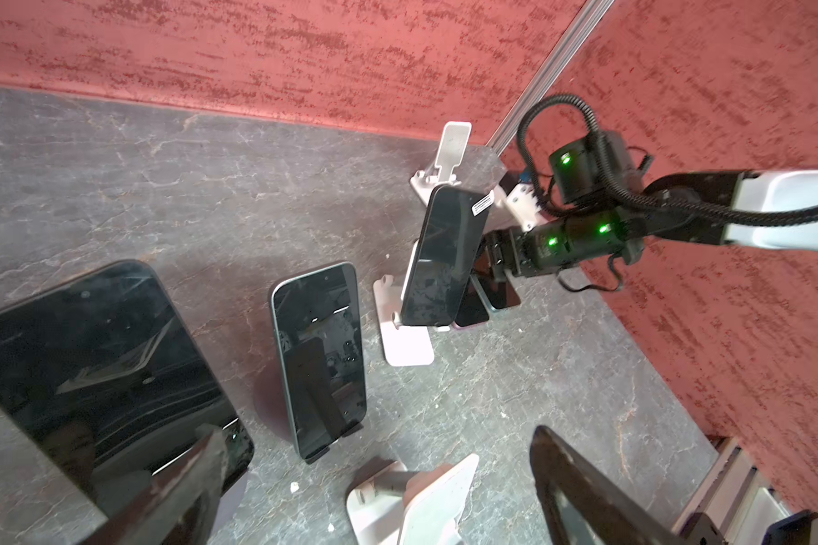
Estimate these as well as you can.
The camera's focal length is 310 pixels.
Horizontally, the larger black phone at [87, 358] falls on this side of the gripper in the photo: left
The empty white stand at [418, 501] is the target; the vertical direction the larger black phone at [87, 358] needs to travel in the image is down.
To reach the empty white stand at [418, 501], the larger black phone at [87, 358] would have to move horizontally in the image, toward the right.
